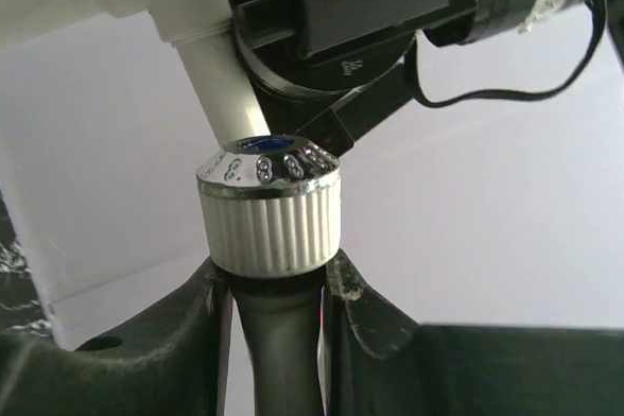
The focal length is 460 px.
Query: What distance lies between the faucet at (271, 213) and the tips of the gripper? In cm, please. Round it. Say it as you would aloud.
Result: Five centimetres
